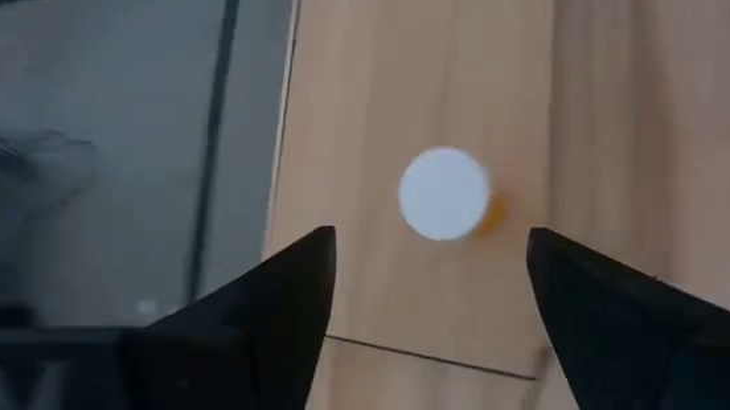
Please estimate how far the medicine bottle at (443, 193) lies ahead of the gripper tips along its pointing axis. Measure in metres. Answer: About 0.095m
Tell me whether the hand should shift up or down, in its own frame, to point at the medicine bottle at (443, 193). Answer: Down
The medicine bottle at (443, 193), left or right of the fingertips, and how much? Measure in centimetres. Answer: 1.0cm to the right
